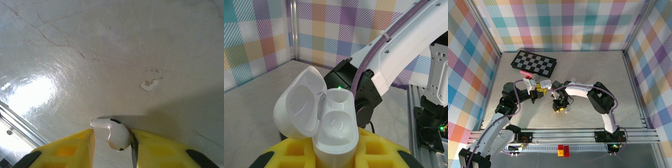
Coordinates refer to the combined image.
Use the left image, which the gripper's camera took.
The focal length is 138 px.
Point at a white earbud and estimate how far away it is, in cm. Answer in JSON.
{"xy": [118, 135], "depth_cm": 8.5}
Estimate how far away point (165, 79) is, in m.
0.061
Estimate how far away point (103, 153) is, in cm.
12.8
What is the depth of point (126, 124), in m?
0.090
